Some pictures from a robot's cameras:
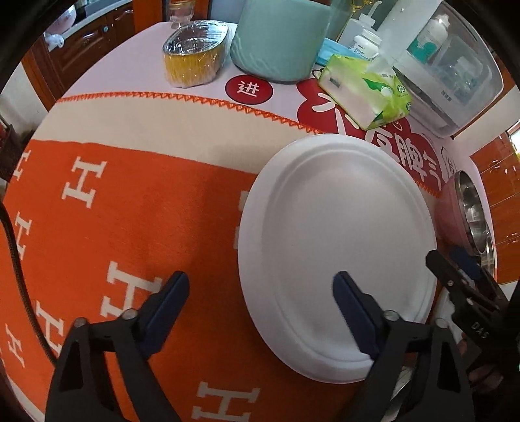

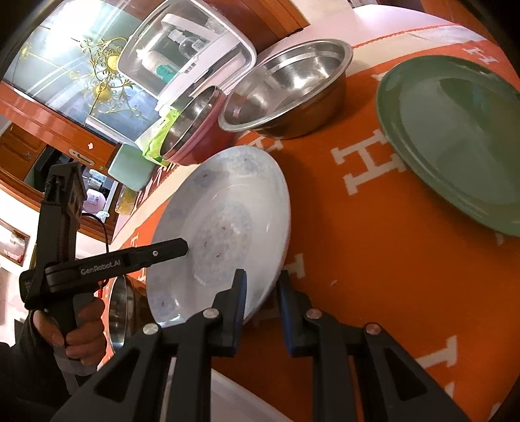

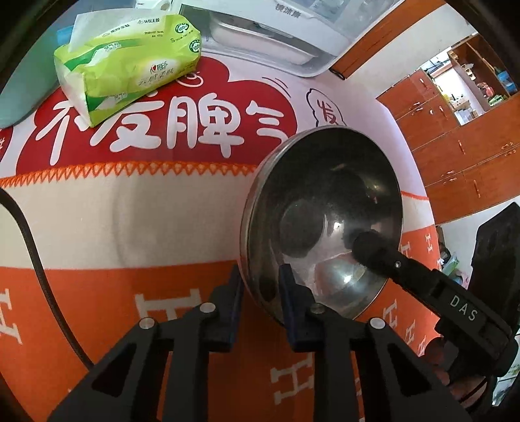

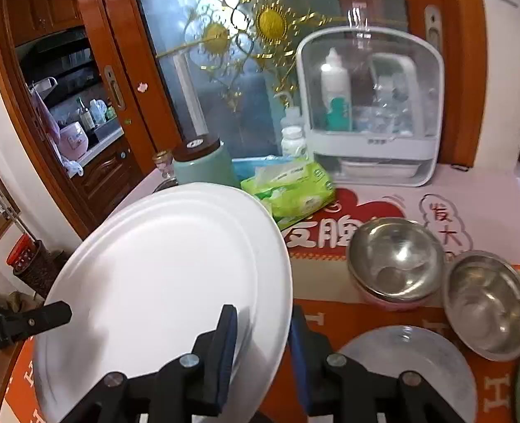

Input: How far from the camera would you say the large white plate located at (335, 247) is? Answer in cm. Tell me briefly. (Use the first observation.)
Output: 15.5 cm.
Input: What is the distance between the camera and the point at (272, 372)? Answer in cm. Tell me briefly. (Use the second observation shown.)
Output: 10.6 cm.
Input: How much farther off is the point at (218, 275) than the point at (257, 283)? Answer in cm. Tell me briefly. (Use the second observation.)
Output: The point at (218, 275) sits 3.6 cm further back.
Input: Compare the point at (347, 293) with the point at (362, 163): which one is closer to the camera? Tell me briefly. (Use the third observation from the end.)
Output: The point at (347, 293) sits closer.
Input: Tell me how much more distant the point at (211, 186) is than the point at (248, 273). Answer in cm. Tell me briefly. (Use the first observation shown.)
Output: 3.0 cm farther.
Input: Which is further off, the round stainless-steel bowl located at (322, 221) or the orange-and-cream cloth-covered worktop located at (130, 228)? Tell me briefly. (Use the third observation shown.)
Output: The round stainless-steel bowl is farther.
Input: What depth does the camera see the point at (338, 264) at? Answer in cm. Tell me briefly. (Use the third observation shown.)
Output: Maybe 13.9 cm.
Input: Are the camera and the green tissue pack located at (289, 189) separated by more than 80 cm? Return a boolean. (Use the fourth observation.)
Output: False
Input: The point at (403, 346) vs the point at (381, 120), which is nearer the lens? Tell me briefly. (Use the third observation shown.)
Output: I'd say the point at (403, 346).
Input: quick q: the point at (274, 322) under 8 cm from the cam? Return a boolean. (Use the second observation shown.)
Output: False
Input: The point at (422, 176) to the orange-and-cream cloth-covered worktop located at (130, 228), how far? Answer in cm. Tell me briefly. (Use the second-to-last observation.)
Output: Best guess: 195.6 cm.
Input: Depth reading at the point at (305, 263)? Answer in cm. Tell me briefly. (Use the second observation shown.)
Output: I'd estimate 12.5 cm.
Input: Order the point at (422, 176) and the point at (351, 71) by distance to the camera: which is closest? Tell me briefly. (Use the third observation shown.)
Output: The point at (351, 71) is nearer the lens.
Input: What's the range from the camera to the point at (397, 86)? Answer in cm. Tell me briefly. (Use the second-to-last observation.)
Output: Roughly 126.4 cm from the viewpoint.
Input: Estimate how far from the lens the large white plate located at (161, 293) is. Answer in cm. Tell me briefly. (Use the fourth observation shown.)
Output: 15.5 cm, roughly.
